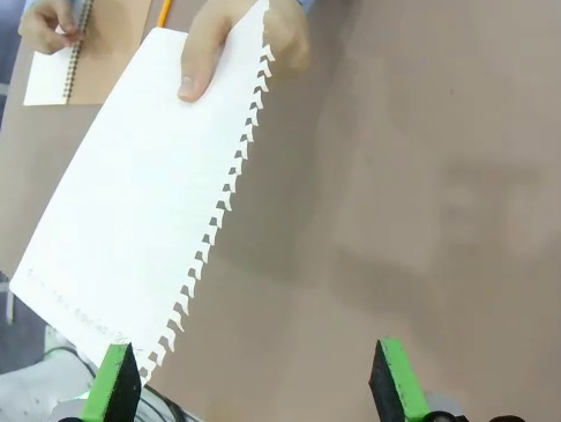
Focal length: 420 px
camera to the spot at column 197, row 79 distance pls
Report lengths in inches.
9.4 in
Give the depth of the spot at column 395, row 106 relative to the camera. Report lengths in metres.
0.337 m
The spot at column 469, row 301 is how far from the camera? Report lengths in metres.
0.309 m
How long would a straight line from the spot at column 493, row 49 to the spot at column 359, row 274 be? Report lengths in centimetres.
22.3 cm
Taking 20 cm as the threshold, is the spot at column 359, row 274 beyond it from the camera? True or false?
true
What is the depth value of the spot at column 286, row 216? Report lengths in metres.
0.384 m
